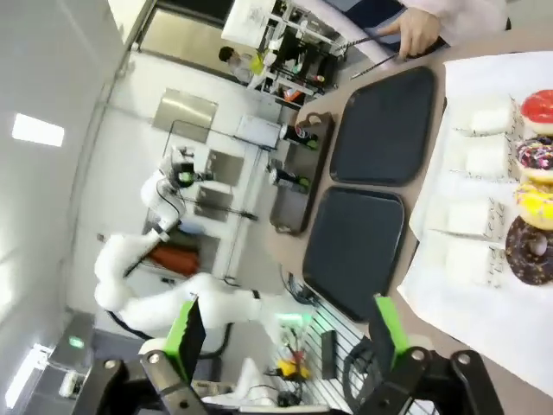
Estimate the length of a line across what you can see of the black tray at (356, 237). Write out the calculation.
True size: about 26.0 cm
Edge pixels: (337, 308), (368, 190)
Apparent size = sqrt((368 - 337)^2 + (308 - 190)^2) = 122 px
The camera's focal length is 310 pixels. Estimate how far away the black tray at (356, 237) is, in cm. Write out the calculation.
Distance from the camera = focal length * true size / apparent size = 310 * 26.0 / 122 = 66.1 cm
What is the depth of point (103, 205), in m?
3.244
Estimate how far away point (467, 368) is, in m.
0.081
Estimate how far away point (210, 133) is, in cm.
356.1
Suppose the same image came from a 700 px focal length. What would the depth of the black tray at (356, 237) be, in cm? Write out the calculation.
Distance from the camera = focal length * true size / apparent size = 700 * 26.0 / 122 = 149.2 cm
